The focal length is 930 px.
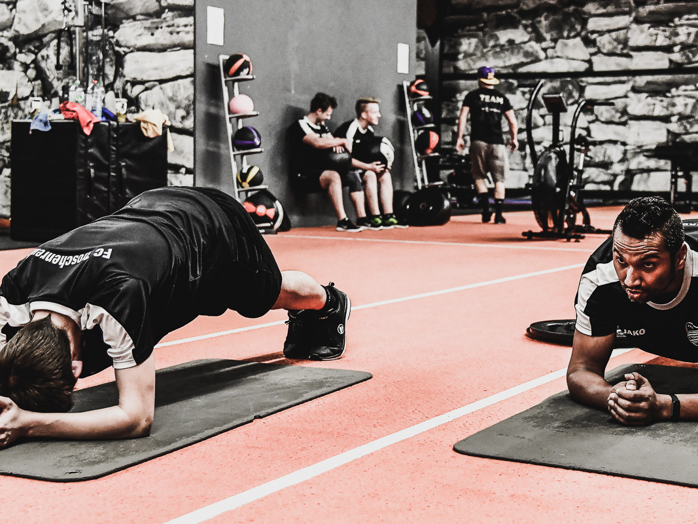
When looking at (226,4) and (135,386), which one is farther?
(226,4)

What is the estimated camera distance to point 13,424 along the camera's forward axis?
2284mm

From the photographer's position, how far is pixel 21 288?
2370 mm

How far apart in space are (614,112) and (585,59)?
976 mm

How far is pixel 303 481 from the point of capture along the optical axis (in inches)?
84.2

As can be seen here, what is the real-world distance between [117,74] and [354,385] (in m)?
6.48

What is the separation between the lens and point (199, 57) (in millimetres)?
8670

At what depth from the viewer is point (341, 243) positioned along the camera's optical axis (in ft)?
26.7

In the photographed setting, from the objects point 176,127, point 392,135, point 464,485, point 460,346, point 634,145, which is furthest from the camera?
point 634,145

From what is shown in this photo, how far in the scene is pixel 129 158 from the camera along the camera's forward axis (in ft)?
25.9

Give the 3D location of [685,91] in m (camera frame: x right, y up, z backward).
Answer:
(5.08, 2.58, -13.92)

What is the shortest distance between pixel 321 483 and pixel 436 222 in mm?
8253

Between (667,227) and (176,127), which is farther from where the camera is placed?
(176,127)

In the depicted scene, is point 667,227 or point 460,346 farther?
point 460,346

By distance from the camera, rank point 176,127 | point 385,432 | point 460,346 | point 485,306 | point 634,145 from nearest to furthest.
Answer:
point 385,432, point 460,346, point 485,306, point 176,127, point 634,145

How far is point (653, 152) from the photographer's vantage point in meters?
12.8

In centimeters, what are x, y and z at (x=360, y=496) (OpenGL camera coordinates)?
(3, -51, -203)

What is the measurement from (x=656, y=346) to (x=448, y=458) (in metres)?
0.81

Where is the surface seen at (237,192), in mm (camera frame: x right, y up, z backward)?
(-1079, 667, -9079)

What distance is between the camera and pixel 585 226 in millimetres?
8816

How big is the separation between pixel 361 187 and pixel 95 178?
307 cm

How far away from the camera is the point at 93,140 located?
25.2ft

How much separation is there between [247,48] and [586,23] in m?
7.48
